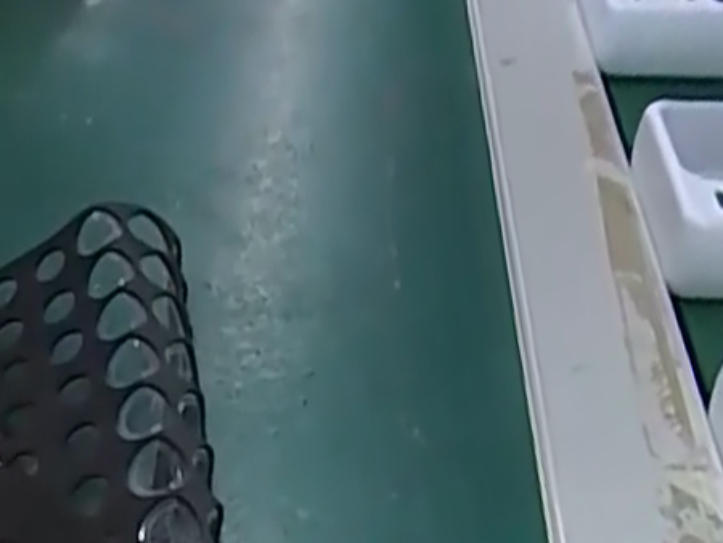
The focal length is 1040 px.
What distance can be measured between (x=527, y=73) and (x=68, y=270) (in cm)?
19.3

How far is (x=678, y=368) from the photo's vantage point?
0.259 metres

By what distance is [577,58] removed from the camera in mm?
376

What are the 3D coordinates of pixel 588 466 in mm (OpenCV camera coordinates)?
(51, 45, 237)

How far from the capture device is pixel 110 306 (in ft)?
0.742

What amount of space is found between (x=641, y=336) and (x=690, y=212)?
3.4 centimetres

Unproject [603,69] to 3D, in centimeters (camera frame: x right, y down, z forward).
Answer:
(8.1, -6.7, 36.9)

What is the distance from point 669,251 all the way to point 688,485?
0.074 m

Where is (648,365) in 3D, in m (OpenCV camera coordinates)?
(0.069, 0.023, 0.258)

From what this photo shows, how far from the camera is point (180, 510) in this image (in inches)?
7.48

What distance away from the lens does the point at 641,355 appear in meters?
0.261

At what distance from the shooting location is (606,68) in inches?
14.57

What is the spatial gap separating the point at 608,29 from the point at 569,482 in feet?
0.634

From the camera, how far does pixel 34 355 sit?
8.85 inches

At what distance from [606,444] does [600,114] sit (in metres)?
0.136

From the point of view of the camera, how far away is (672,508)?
22.6 cm

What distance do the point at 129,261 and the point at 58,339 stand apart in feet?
0.077

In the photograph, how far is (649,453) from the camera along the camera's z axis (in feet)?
0.781
